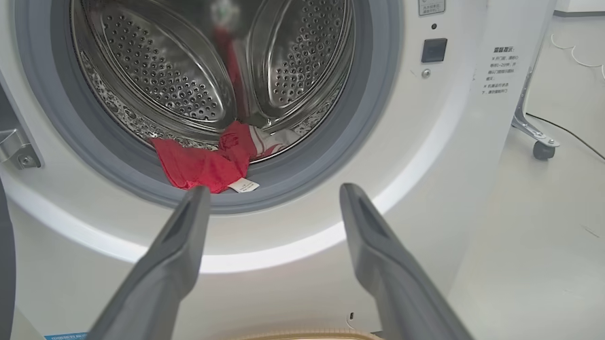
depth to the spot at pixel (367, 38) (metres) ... 0.297
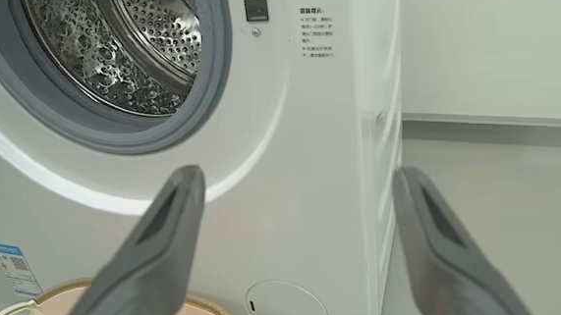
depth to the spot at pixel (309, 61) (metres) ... 0.446
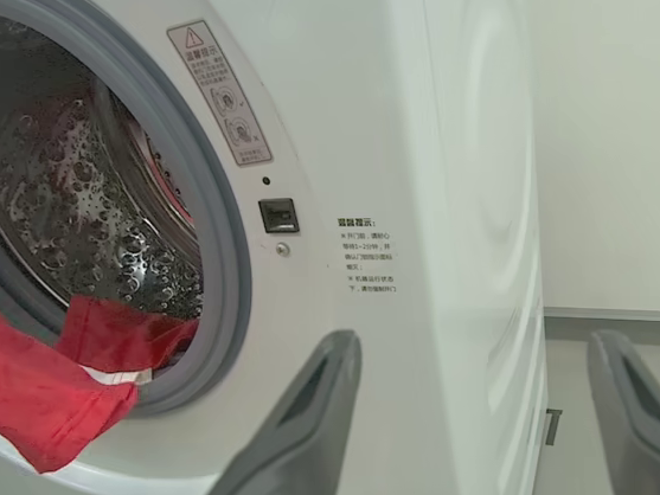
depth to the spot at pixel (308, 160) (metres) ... 0.326
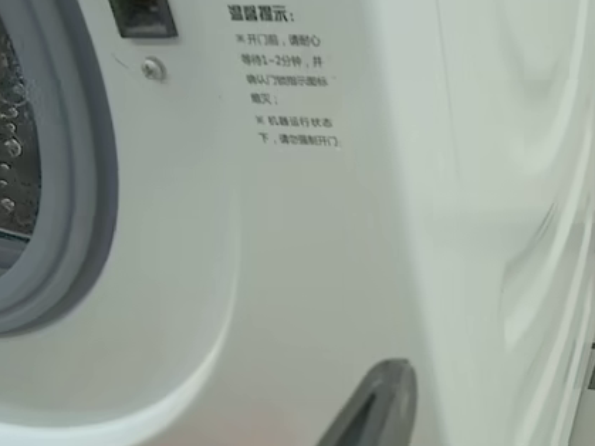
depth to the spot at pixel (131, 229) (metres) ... 0.348
